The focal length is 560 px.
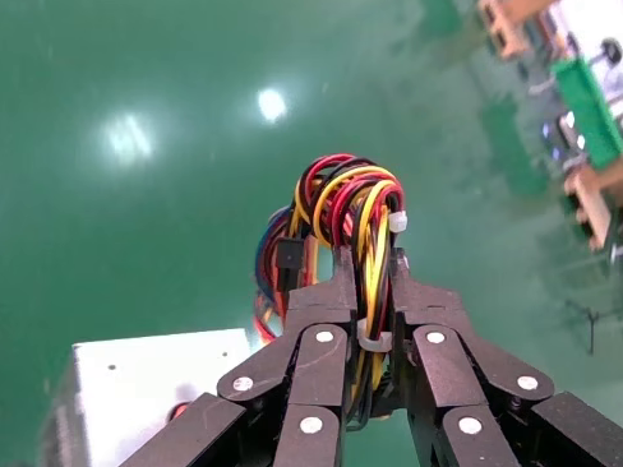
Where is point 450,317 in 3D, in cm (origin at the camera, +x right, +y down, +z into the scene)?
(3.0, 1.8, 11.9)

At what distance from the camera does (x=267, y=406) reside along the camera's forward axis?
98 mm

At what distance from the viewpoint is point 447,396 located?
9.3 centimetres

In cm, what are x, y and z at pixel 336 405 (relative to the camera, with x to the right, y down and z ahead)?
(0.4, 2.9, 9.1)

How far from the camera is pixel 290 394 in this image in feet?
0.31

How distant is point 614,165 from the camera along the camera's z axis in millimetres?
3982

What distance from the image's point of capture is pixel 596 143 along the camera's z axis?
396.6 centimetres

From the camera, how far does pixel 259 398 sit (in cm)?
9.6

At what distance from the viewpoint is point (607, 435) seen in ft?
0.27

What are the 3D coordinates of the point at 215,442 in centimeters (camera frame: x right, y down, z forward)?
(-1.5, 3.3, 8.6)

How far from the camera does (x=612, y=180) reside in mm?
3971

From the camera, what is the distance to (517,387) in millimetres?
95
